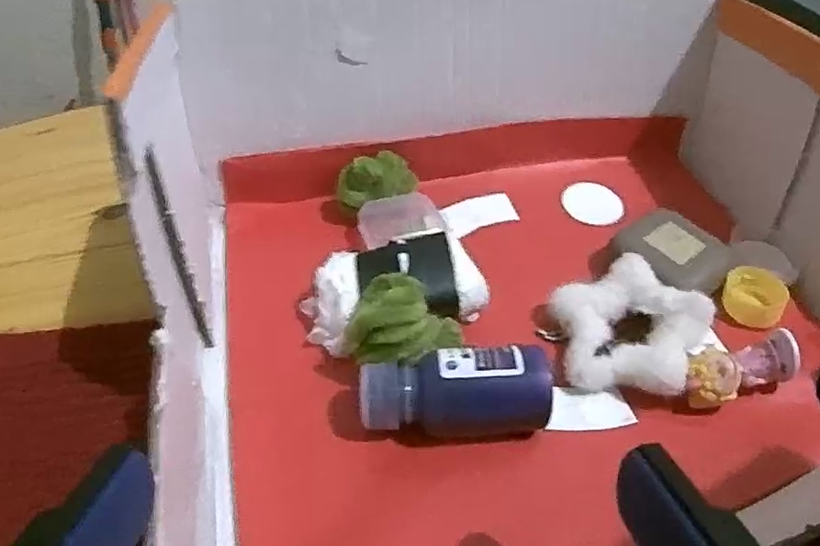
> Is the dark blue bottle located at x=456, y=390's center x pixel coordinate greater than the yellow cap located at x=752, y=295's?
no
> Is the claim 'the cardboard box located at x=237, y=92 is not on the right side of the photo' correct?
yes
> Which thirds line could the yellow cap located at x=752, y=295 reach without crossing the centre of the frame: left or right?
right
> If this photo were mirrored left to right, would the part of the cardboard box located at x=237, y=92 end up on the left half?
no
